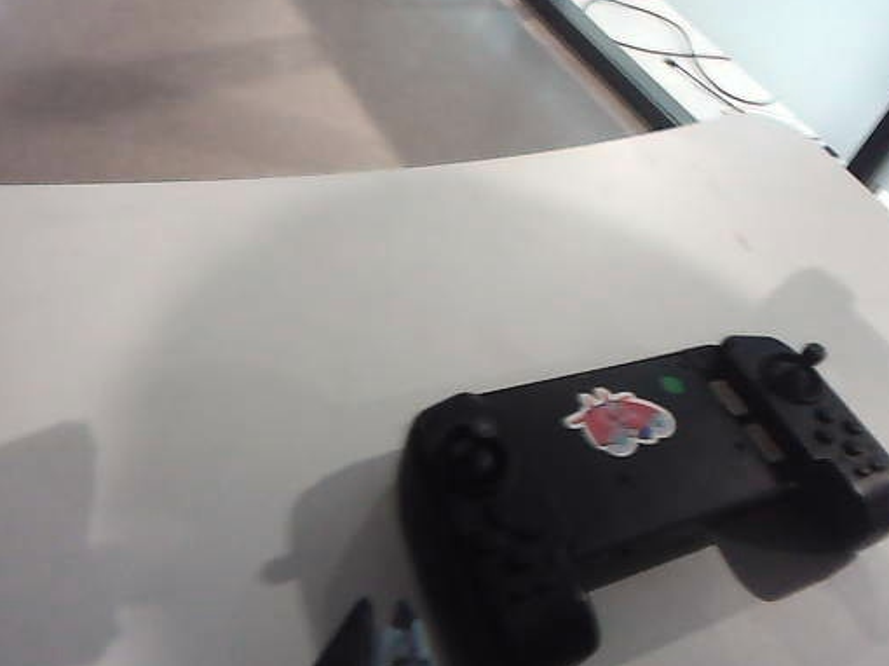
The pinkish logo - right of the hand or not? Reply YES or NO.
YES.
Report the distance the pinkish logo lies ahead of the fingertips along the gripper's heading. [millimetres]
212 mm.
